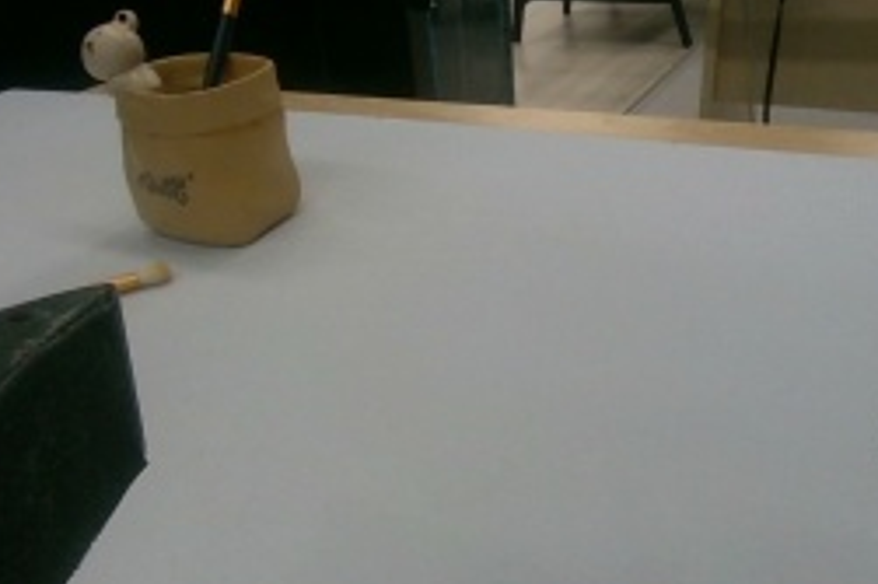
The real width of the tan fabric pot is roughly eighty millimetres.
